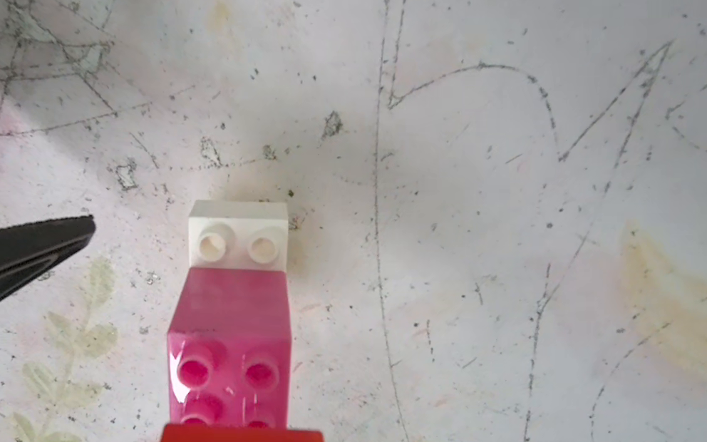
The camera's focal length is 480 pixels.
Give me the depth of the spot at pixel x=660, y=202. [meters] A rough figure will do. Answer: about 0.23 m
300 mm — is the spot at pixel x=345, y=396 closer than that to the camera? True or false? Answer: true
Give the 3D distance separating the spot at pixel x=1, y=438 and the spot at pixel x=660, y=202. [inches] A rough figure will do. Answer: about 13 in
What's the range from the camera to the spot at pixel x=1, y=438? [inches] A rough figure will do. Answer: about 8 in
